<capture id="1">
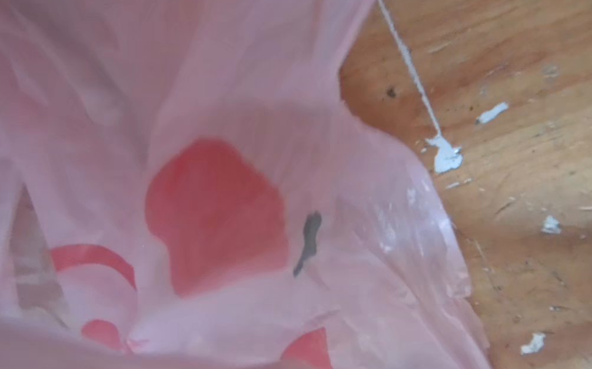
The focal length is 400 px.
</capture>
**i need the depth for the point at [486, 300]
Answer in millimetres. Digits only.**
141

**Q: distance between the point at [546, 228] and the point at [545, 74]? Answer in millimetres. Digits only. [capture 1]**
49

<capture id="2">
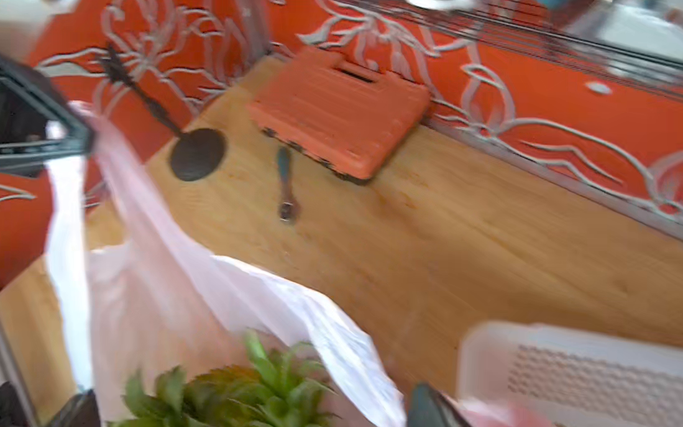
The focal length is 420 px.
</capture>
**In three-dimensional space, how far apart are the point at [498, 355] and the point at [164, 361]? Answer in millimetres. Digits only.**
322

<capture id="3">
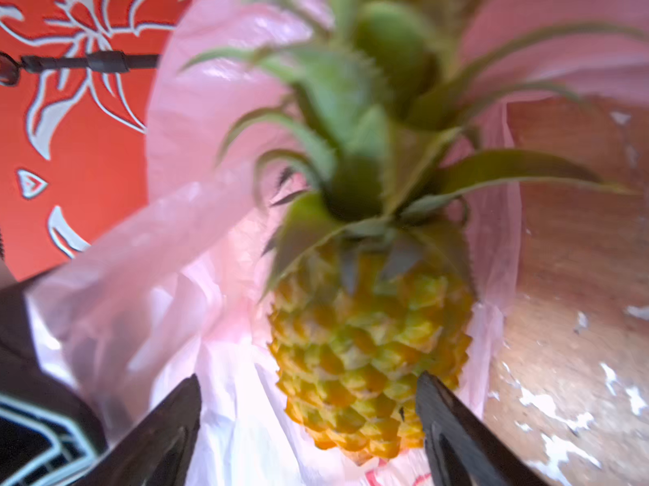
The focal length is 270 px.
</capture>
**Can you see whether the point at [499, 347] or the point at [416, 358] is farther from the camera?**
point at [499, 347]

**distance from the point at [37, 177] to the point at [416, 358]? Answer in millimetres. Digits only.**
611

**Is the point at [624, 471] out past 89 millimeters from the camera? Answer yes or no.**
Yes.

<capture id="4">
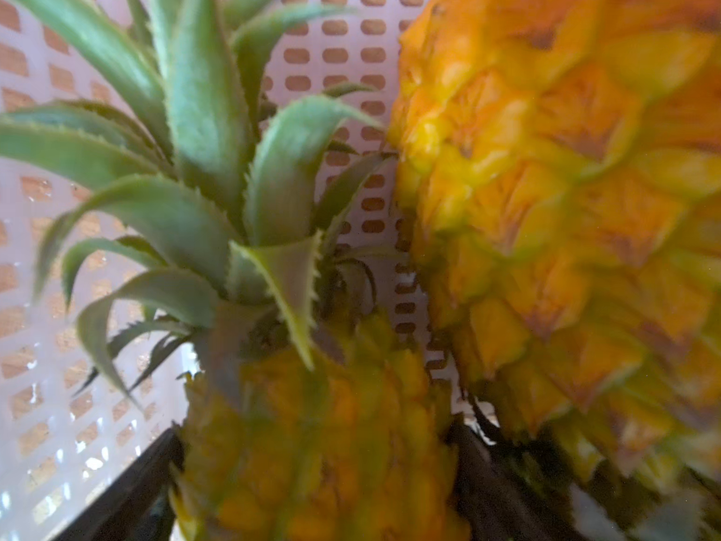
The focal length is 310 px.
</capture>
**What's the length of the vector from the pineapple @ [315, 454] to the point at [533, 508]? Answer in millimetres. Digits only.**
46

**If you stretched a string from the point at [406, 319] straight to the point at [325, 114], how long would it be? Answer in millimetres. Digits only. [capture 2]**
327

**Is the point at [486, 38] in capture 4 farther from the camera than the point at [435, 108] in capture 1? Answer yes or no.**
No.

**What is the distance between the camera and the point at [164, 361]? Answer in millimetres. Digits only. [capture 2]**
374

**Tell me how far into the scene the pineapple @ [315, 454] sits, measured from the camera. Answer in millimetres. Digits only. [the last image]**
67

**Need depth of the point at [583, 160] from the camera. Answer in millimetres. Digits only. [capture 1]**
122

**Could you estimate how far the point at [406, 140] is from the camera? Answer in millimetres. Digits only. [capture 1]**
138

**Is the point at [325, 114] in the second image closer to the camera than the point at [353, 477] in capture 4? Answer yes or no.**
No.

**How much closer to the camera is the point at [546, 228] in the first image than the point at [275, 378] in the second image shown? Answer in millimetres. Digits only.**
248

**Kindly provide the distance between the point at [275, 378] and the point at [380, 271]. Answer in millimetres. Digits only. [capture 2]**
261

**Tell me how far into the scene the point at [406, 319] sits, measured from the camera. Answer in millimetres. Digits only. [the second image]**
570

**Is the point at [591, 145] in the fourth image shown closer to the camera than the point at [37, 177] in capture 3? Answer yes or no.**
Yes.

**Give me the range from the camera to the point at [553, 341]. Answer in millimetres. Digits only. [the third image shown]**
136

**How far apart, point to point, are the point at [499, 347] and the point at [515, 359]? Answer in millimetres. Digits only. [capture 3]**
8

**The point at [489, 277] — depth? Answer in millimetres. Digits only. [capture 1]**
139

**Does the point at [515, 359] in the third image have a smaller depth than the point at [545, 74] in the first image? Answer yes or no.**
No.

